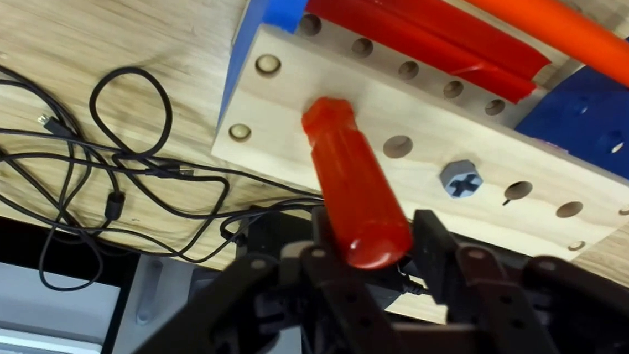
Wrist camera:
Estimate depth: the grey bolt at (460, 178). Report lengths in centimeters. 21.1 cm
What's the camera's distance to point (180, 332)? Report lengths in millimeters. 89 mm
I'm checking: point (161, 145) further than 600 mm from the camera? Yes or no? no
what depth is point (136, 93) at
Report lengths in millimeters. 310 mm
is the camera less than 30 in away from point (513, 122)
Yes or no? yes
